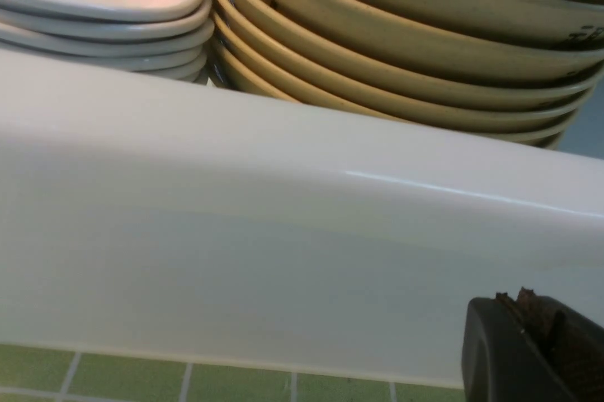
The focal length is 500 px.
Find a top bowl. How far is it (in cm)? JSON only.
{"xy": [443, 53], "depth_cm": 20.2}
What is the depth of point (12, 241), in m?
0.156
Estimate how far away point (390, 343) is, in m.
0.210
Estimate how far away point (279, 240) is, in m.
0.153
